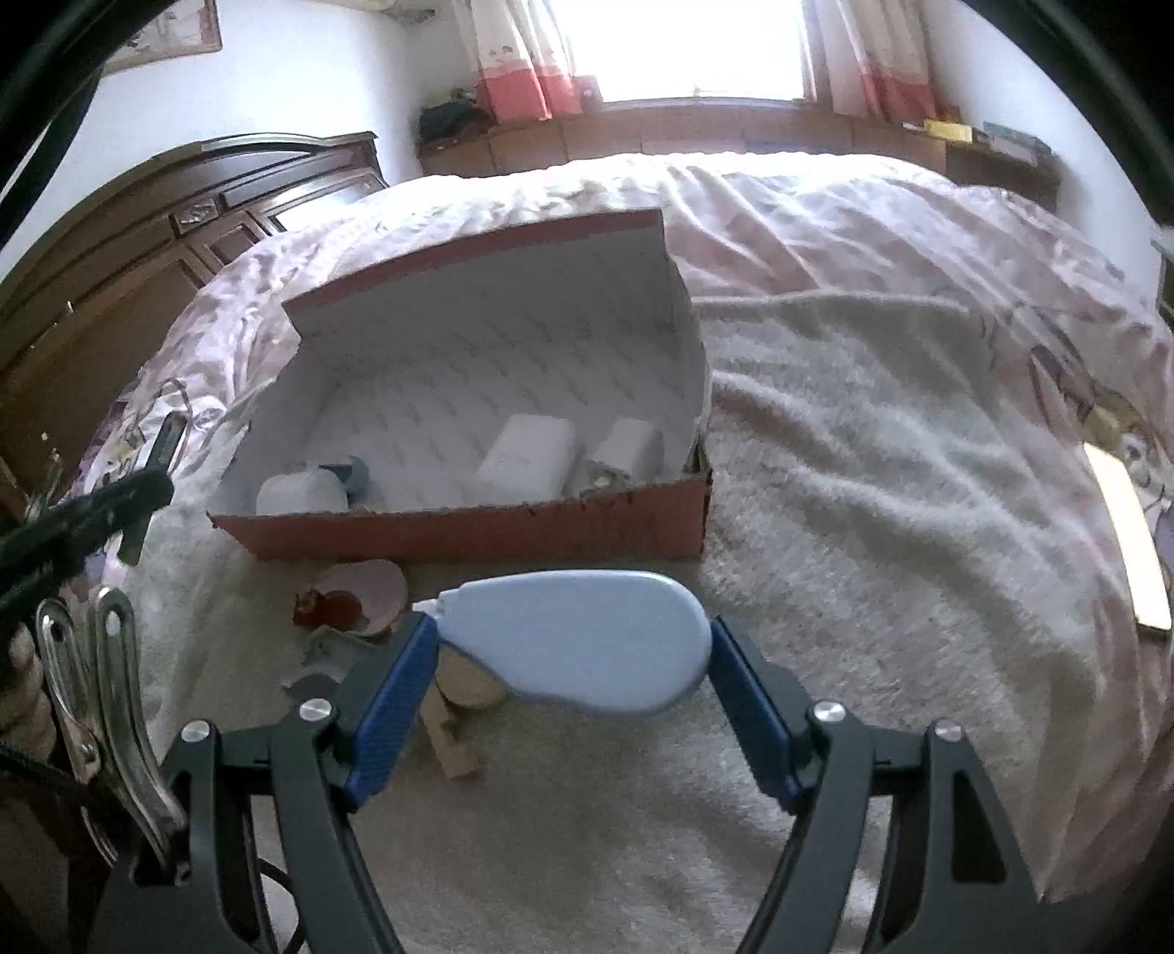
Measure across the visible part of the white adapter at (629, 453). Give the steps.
Physical size ≈ 3.3 cm
Endpoints: (591, 453), (663, 453)
Apparent size = 663 − 591 = 72 px
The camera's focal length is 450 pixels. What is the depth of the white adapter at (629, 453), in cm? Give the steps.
Depth = focal length × physical size ÷ apparent size = 450 × 3.3 ÷ 72 = 20.6 cm
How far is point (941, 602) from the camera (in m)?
0.14
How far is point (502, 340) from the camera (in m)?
0.30
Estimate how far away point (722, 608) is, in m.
0.17
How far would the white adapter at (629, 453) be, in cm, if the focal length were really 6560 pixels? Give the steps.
Depth = focal length × physical size ÷ apparent size = 6560 × 3.3 ÷ 72 = 300.7 cm
